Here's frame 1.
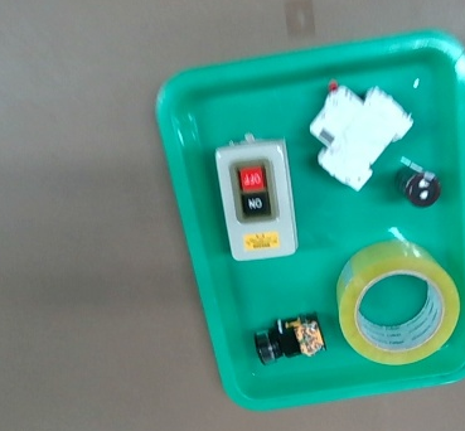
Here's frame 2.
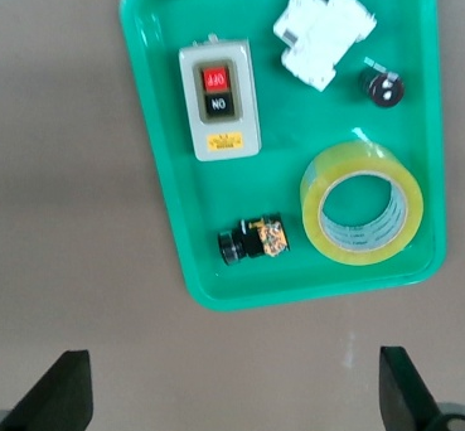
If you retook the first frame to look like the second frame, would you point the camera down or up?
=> Down.
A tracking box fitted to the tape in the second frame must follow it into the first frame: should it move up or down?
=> Down.
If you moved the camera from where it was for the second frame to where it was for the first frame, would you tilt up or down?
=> Up.
